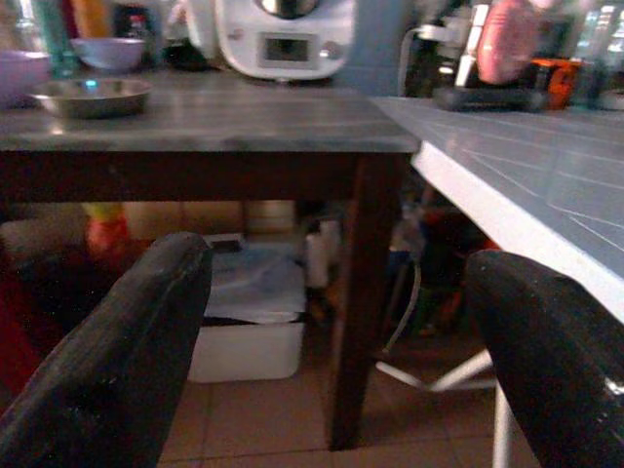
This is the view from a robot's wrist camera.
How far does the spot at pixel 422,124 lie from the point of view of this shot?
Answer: 573 mm.
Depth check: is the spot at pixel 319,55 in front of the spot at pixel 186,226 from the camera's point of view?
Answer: Yes.
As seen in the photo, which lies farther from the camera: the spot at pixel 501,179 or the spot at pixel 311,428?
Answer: The spot at pixel 311,428.
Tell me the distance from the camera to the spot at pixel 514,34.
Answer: 699 mm.
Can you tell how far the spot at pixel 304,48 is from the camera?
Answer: 790 mm.
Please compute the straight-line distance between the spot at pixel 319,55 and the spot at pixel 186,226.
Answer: 526 mm.
